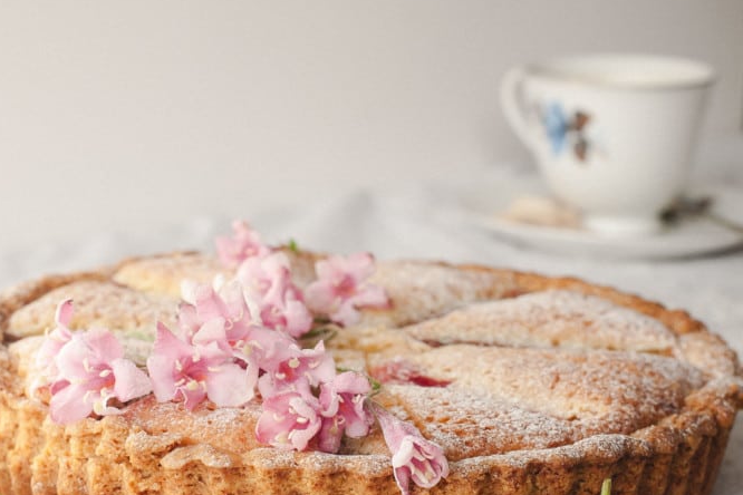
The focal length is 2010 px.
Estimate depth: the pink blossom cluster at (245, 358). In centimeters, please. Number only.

63.0

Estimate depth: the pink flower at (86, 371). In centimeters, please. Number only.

63.0

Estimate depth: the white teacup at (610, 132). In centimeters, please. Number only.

99.3

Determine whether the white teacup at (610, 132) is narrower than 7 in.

yes

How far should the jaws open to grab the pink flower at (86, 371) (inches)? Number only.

1.2

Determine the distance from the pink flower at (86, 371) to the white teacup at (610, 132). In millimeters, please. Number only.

438

